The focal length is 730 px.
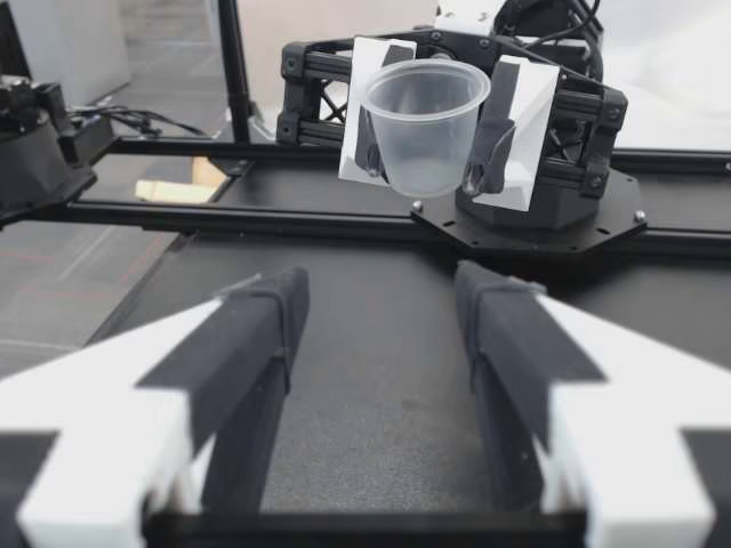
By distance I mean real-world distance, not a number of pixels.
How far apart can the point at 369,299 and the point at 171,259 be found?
198mm

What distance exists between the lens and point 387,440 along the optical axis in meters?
0.44

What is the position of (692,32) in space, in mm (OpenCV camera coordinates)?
(374, -286, 821)

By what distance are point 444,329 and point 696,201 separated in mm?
342

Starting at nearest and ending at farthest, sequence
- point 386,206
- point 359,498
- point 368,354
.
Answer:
point 359,498, point 368,354, point 386,206

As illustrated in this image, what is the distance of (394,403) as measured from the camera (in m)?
0.47

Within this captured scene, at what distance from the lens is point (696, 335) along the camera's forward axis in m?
0.53

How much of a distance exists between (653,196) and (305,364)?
0.42 metres

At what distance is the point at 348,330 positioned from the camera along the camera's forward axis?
54.1 centimetres

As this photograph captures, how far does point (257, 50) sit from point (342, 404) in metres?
0.52

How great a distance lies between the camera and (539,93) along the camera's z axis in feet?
1.28

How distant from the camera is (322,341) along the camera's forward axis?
52.9 centimetres

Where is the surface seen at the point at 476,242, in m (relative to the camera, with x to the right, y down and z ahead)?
(0.093, -0.035, 0.593)

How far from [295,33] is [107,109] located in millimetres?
240

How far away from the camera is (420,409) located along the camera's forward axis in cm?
46.1

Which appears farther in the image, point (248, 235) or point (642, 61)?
point (642, 61)

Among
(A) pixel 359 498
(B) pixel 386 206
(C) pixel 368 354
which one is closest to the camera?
(A) pixel 359 498

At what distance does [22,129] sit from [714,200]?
0.68 metres

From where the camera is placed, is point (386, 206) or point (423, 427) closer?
point (423, 427)

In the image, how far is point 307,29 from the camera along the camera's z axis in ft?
2.76

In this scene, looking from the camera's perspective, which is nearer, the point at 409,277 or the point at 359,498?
the point at 359,498

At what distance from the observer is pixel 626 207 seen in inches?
24.92

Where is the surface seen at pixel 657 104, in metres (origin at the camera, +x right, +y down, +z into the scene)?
(0.361, -0.221, 0.887)
